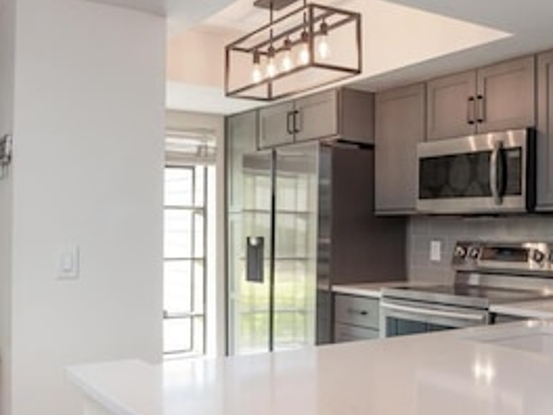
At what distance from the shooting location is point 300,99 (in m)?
4.32

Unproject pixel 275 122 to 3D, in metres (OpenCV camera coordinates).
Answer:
(0.00, -0.57, 4.53)

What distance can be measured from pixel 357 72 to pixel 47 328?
203 centimetres

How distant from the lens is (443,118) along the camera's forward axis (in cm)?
368

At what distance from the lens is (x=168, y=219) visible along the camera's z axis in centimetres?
513

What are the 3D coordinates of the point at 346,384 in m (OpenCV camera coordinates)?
(0.16, 0.39, 1.42)

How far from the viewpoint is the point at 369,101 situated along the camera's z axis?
4.15 m

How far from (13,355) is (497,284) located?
2.44m

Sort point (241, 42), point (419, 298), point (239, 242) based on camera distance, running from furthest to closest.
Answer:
1. point (239, 242)
2. point (241, 42)
3. point (419, 298)

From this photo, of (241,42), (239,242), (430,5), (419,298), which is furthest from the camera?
(239,242)

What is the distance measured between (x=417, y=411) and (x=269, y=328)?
10.8ft

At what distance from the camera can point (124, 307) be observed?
9.25ft

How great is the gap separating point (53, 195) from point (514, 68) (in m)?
2.26

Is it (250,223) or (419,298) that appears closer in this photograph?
(419,298)

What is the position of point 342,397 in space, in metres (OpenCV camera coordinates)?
(0.13, 0.38, 1.31)

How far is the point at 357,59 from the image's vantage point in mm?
3726

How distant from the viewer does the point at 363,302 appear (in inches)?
149

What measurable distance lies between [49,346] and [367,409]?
1800 millimetres

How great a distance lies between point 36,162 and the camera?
2.64 metres

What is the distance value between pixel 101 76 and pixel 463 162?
1841 millimetres

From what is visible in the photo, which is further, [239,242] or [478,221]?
[239,242]

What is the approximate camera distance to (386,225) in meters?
4.23

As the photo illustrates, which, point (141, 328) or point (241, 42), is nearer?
point (141, 328)
